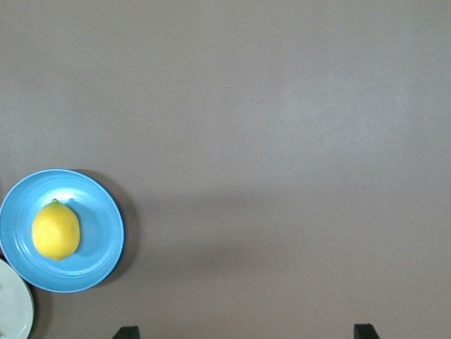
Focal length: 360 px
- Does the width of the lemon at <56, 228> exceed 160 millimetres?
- No.
